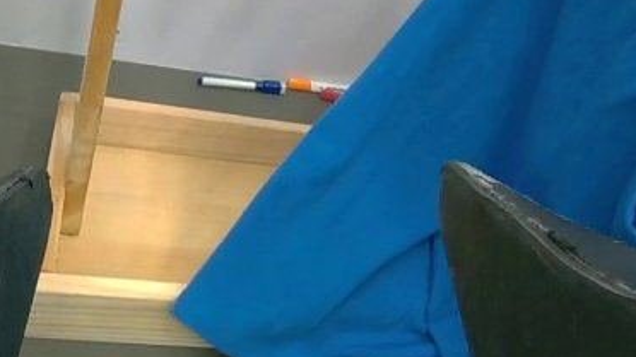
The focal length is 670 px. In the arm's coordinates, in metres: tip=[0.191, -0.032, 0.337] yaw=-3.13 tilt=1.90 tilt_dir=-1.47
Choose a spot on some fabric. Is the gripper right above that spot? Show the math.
Fabric: pixel (554, 5)
Where the gripper would land: below the image
Offset right in the image ≈ 0.180 m
Offset up in the image ≈ 0.225 m
Image right, in the arm's axes = (cos(yaw), sin(yaw)) = (cos(-3.13), sin(-3.13)) = (-1.000, -0.012)
Image up, in the arm's axes = (-sin(yaw), cos(yaw)) = (0.012, -1.000)
Move = offset right * image right + offset up * image up = 0.180 * (-1.000, -0.012) + 0.225 * (0.012, -1.000) = (-0.177, -0.227) m
Goal = tip + move = (0.191, -0.032) + (-0.177, -0.227) = (0.014, -0.259) m
Length of the move = sqrt((-0.177)^2 + (-0.227)^2) = 0.288 m
Lined up (within 0.02 m)? 0.288 >= 0.02, so no
